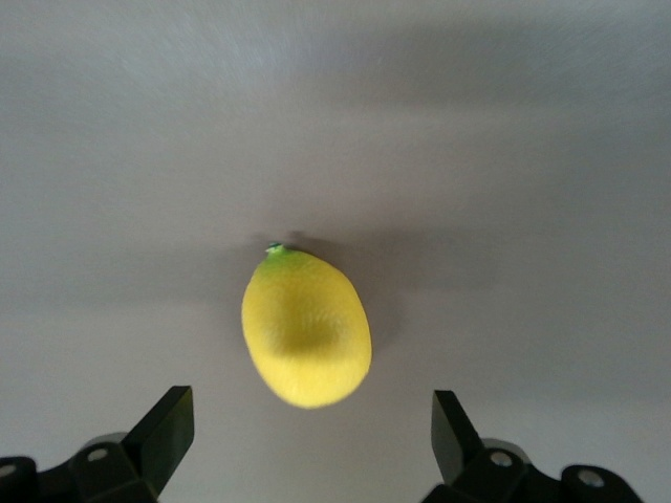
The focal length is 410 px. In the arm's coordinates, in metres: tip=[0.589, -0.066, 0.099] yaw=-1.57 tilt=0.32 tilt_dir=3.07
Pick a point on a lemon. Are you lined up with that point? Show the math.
Lemon: pixel (307, 329)
Spot straight below the gripper: (319, 353)
Gap right in the image ≈ -0.006 m
Gap up in the image ≈ 0.011 m
Image right, in the arm's axes = (cos(yaw), sin(yaw)) = (cos(-1.57), sin(-1.57)) = (0.001, -1.000)
Image up, in the arm's axes = (-sin(yaw), cos(yaw)) = (1.000, 0.001)
Move = gap right × image right + gap up × image up = -0.006 × (0.001, -1.000) + 0.011 × (1.000, 0.001) = (0.011, 0.006) m
Goal = tip + move = (0.589, -0.066) + (0.011, 0.006) = (0.600, -0.060) m
Length of the move = √(0.011² + 0.006²) = 0.013 m
Lined up (within 0.02 m)? 0.013 < 0.02, so yes
